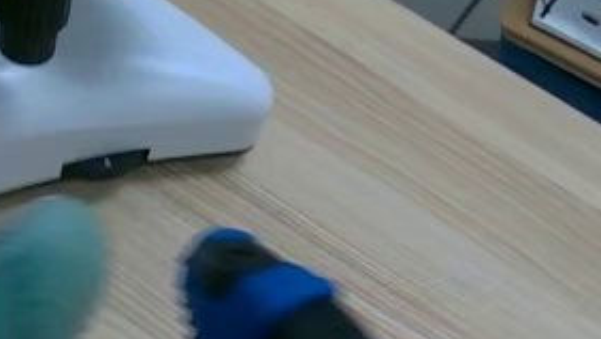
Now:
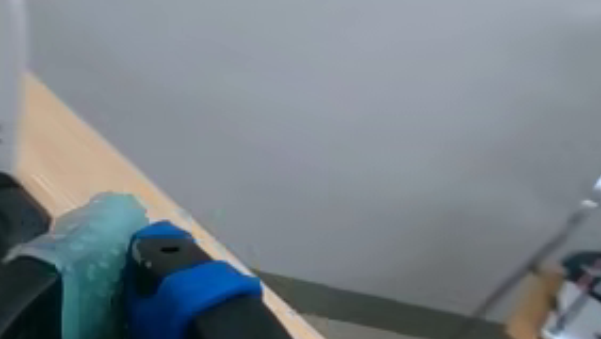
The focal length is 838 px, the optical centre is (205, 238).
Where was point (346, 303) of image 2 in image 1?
hidden
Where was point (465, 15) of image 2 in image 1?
out of view
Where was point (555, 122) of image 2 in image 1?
out of view
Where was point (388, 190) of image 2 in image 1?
out of view
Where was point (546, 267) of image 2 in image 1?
out of view
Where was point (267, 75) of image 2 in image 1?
out of view
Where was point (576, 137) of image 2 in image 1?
out of view
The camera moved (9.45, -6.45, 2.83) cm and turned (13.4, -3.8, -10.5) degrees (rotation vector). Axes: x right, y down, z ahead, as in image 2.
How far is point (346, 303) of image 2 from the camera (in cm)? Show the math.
Match in image 1: hidden, so can't triangulate
Depth by eye ≈ 159.2 cm
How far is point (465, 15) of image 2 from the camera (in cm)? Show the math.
Match in image 1: out of view, so can't triangulate
Depth by eye ≈ 118.7 cm
